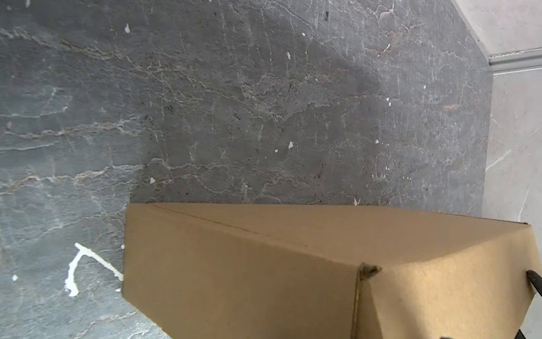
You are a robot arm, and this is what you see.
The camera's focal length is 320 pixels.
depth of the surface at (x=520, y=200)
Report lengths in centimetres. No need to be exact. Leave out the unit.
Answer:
63
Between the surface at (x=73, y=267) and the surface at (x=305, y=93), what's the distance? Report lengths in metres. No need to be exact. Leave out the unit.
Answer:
0.19
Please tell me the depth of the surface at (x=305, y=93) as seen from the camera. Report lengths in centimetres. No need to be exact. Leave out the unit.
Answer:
28
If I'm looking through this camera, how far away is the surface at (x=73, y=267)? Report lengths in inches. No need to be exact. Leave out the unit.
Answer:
7
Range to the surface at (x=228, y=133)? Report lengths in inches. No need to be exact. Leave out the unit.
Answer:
9
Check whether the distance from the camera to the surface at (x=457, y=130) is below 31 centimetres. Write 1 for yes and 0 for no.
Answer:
0
